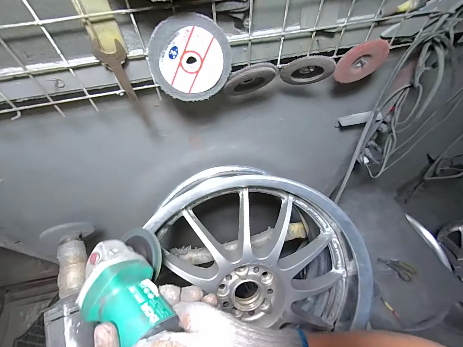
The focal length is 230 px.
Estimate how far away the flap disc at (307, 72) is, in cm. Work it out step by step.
Opposite edges: (280, 75), (335, 64)
True size ≈ 10.2 cm
Size in pixels = √((335 − 280)² + (75 − 64)²) = 56 px
Depth = focal length × true size / size in pixels = 230 × 10.2 / 56 = 41.9 cm
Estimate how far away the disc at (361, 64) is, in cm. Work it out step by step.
Opposite edges: (333, 76), (389, 45)
True size ≈ 12.0 cm
Size in pixels = √((389 − 333)² + (76 − 45)²) = 64 px
Depth = focal length × true size / size in pixels = 230 × 12.0 / 64 = 43.1 cm
